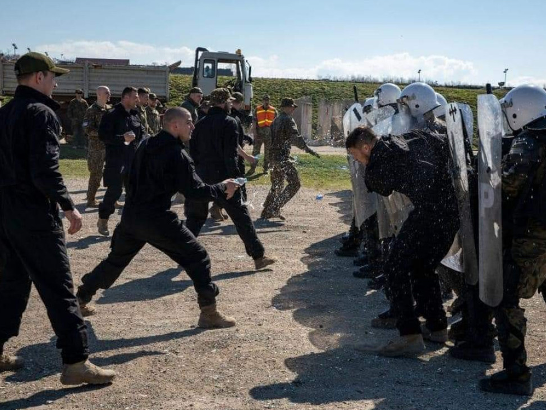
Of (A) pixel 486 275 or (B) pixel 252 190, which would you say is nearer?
(A) pixel 486 275

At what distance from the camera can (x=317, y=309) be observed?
6.65m

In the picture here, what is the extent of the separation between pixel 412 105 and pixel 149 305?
3.03 meters

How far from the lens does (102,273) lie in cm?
596

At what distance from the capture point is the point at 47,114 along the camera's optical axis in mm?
4403

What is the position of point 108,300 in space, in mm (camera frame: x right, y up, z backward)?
(-1557, -903, -6846)

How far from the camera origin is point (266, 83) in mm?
44509

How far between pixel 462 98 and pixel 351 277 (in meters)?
37.2

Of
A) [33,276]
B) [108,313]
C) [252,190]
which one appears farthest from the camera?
[252,190]

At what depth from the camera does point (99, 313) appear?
6.41 metres

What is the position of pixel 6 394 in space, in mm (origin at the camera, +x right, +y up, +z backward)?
(-1652, -1174, -4499)

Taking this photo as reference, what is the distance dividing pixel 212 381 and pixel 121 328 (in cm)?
151

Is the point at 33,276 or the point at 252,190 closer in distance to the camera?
the point at 33,276

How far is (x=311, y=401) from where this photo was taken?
443 cm

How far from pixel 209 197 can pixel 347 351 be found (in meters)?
1.57

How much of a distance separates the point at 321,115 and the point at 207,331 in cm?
2680

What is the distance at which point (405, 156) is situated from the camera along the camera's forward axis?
5025mm

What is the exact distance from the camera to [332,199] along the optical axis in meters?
13.9

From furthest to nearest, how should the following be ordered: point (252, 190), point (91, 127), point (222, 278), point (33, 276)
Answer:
1. point (252, 190)
2. point (91, 127)
3. point (222, 278)
4. point (33, 276)

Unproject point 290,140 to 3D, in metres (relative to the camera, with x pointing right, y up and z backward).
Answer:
(0.29, 1.03, -11.57)

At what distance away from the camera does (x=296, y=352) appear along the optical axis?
537 centimetres

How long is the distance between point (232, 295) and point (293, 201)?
254 inches

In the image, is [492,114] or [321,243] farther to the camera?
[321,243]
